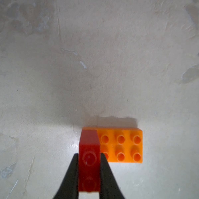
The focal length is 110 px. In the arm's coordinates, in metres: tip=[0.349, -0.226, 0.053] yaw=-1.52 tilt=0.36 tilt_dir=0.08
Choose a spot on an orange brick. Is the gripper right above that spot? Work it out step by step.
Orange brick: pixel (124, 146)
Going straight down, the gripper lands at: (90, 159)
Gap right in the picture ≈ 0.035 m
Gap up in the picture ≈ -0.003 m
Picture right, in the arm's axes = (cos(yaw), sin(yaw)) = (cos(-1.52), sin(-1.52)) = (0.051, -0.999)
Picture up, in the arm's axes = (-sin(yaw), cos(yaw)) = (0.999, 0.051)
Move = gap right × picture right + gap up × picture up = 0.035 × (0.051, -0.999) + (-0.003) × (0.999, 0.051) = (-0.001, -0.035) m
New position = tip + move = (0.349, -0.226) + (-0.001, -0.035) = (0.348, -0.261) m
Distance to move = √((-0.001)² + (-0.035)²) = 0.035 m
Lined up (within 0.02 m)? 0.035 ≥ 0.02, so no
